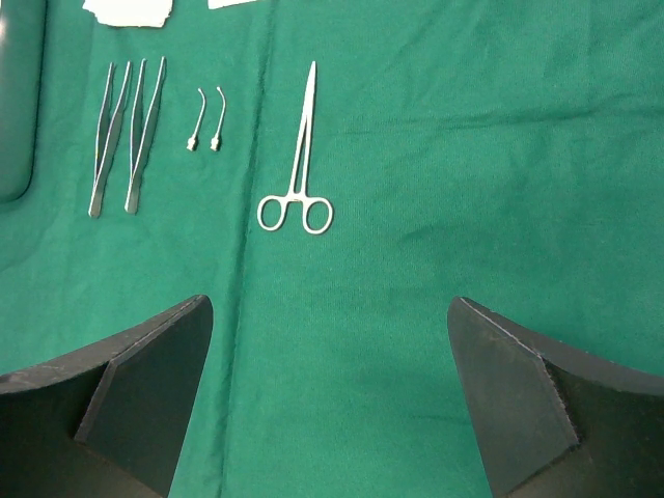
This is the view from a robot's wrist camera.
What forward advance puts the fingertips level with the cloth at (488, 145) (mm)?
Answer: 130
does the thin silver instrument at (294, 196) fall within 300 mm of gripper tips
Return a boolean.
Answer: True
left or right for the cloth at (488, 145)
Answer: right
